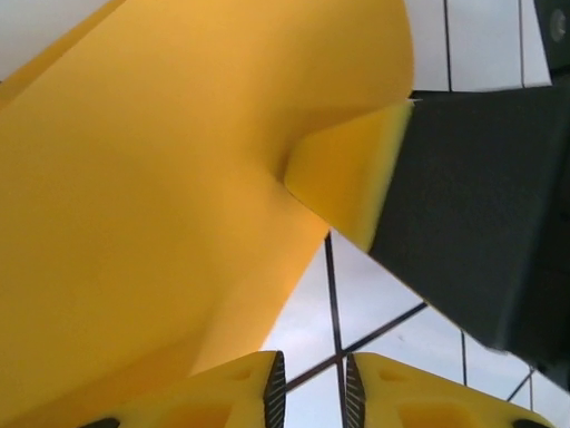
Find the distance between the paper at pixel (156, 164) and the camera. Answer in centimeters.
10.6 centimeters.
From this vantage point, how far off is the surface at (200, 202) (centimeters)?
11.4 centimeters.
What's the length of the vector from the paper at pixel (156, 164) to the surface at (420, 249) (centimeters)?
6.4 centimeters.
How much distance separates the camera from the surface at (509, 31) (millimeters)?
265 millimeters.
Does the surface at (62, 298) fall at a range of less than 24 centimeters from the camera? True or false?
True.
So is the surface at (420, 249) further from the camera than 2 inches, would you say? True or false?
True.
